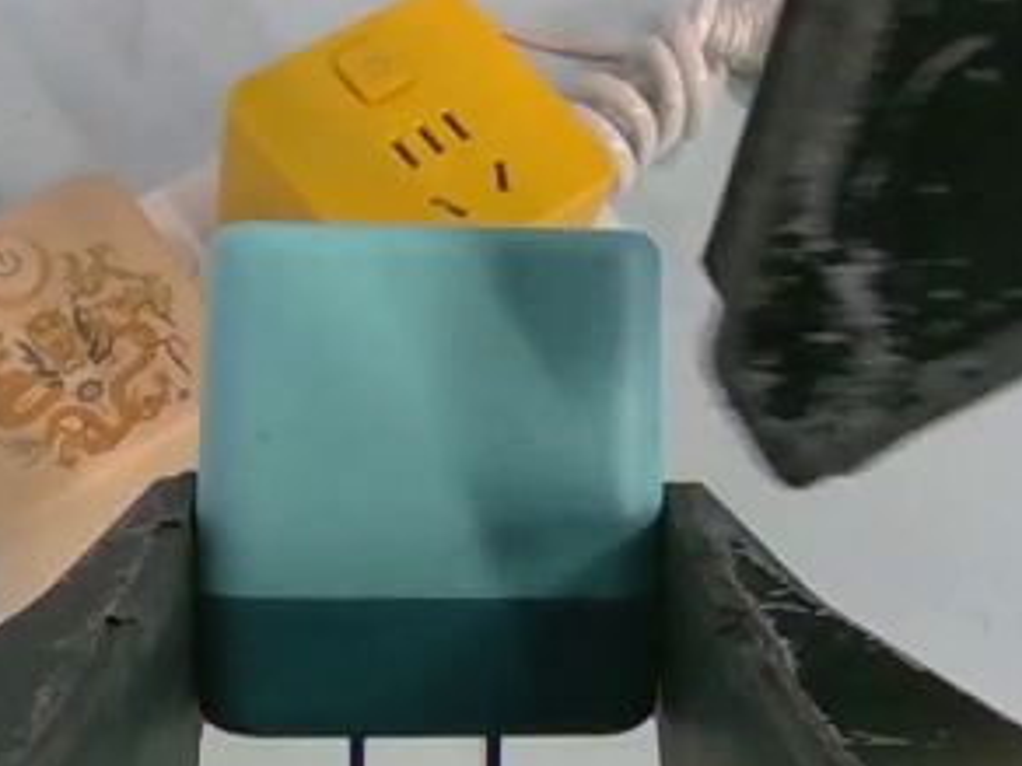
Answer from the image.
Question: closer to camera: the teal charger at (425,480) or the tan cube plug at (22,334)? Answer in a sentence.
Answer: It's the teal charger.

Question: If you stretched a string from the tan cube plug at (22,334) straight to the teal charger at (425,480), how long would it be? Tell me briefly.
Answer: Just about 15.3 cm.

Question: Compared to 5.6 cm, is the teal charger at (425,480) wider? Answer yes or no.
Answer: no

